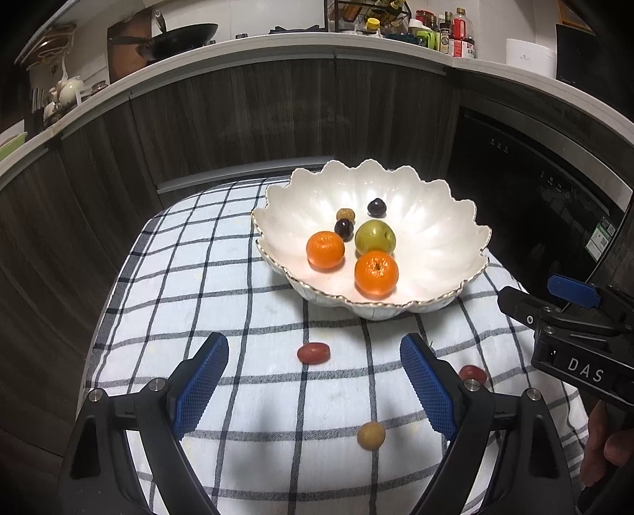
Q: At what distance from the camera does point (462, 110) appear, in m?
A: 0.529 meters
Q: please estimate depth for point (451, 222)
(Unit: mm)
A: 296 millimeters
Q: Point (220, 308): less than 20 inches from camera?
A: yep
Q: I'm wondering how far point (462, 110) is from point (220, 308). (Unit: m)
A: 0.825 meters
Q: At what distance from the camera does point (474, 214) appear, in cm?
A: 26.2 centimeters
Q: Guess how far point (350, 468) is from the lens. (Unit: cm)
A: 14.0 centimeters
